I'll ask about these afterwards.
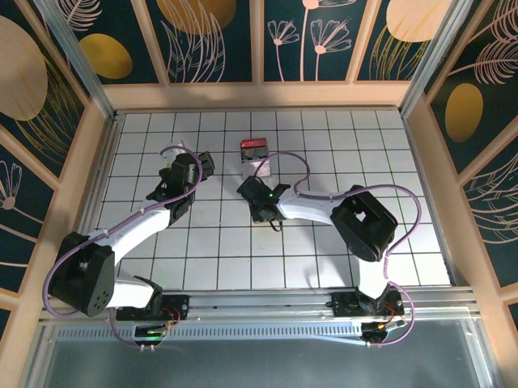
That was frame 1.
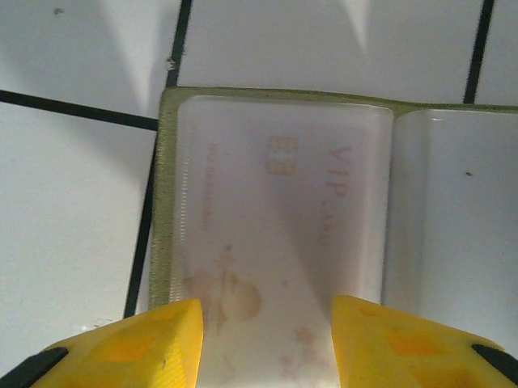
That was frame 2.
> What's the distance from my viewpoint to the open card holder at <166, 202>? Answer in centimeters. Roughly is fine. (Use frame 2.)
11 centimetres
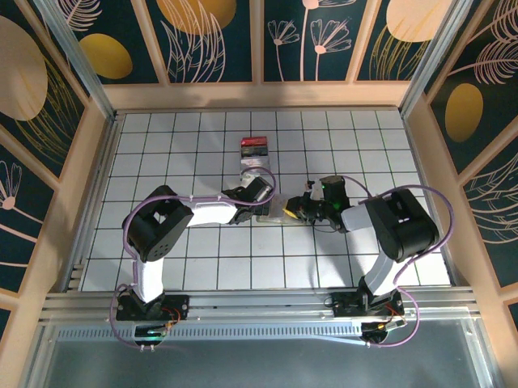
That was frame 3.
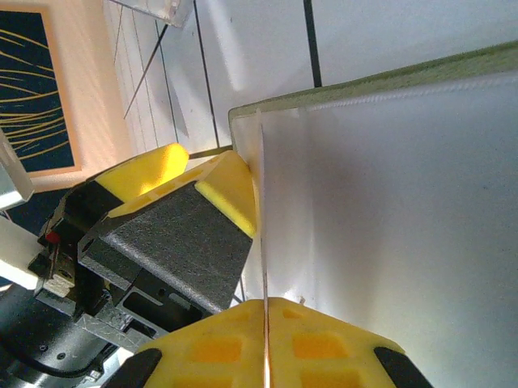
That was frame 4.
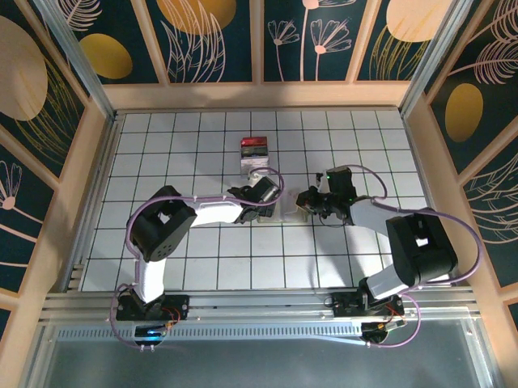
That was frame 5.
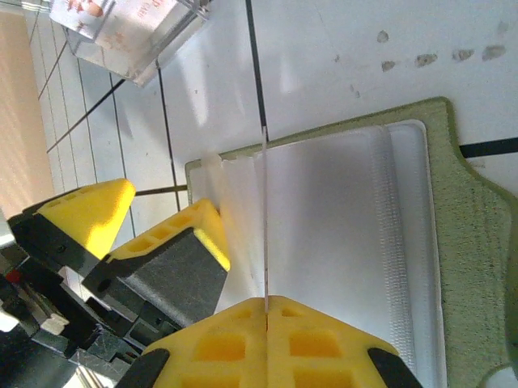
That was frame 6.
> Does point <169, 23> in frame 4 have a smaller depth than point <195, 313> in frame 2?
No
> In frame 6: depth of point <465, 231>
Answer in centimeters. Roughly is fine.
9 centimetres
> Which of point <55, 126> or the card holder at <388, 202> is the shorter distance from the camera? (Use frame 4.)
The card holder at <388, 202>
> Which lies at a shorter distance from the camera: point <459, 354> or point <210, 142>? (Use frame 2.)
Point <459, 354>
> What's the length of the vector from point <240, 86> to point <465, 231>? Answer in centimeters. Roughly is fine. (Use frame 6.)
12 centimetres
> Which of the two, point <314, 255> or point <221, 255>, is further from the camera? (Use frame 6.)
Point <221, 255>
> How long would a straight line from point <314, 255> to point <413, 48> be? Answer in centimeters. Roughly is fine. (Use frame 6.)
8 centimetres
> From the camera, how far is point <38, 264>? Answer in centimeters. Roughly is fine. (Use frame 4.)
14 centimetres
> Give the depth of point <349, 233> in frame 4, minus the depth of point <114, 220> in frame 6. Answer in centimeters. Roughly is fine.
-14 centimetres
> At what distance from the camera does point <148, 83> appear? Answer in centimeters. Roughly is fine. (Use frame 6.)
24 centimetres
